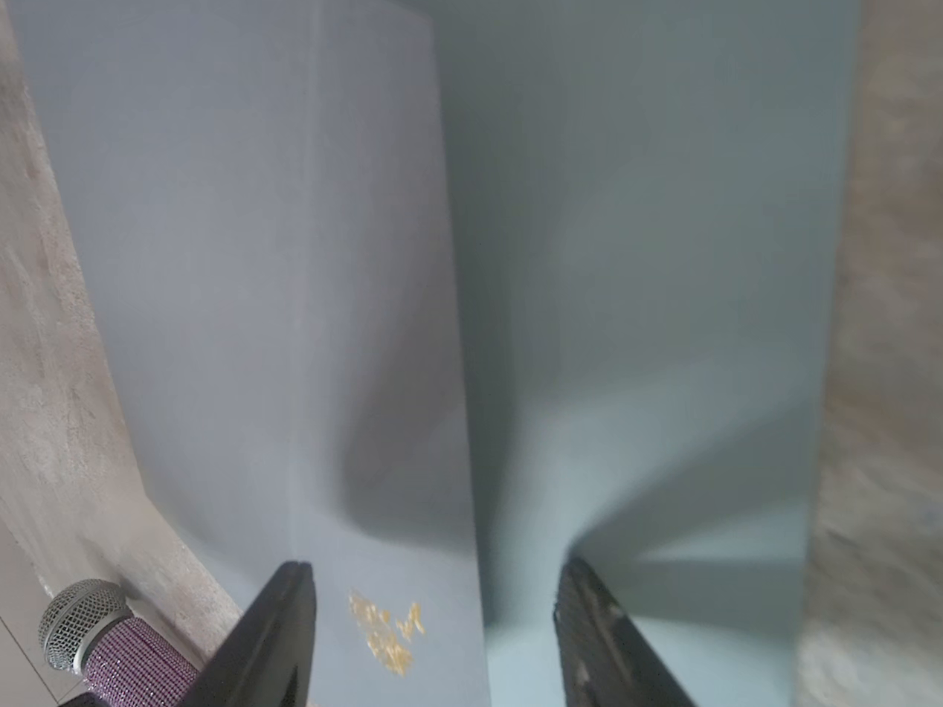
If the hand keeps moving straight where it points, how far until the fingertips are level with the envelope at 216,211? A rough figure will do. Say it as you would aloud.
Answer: thirty-six millimetres
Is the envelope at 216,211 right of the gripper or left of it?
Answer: left
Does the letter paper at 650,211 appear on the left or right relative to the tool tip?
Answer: right
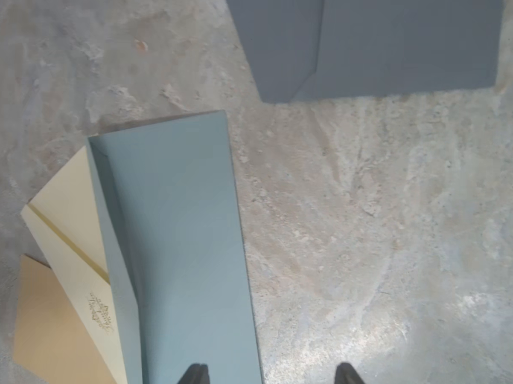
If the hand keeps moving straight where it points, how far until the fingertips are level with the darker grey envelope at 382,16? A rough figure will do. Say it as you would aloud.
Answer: one hundred thirty millimetres
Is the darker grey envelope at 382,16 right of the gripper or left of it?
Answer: right
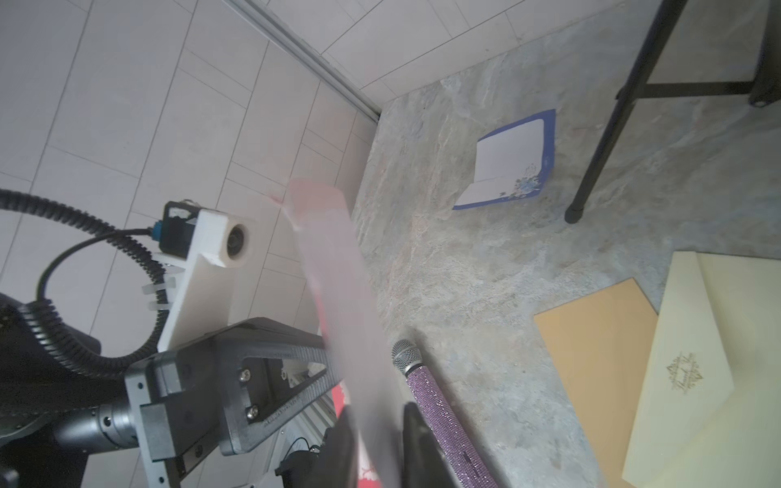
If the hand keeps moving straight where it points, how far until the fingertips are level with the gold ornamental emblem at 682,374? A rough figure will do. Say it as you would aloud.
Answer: one hundred thirty-one millimetres
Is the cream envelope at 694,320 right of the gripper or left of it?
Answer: right
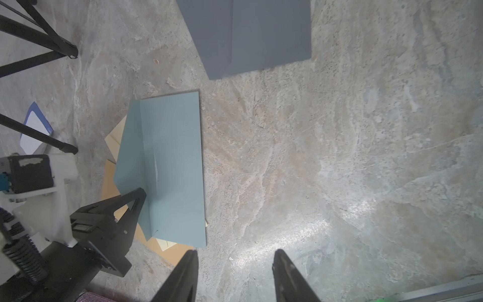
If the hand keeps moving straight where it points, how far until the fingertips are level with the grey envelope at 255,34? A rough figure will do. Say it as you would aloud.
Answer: one hundred eighty-eight millimetres
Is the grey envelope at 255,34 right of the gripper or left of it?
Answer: right
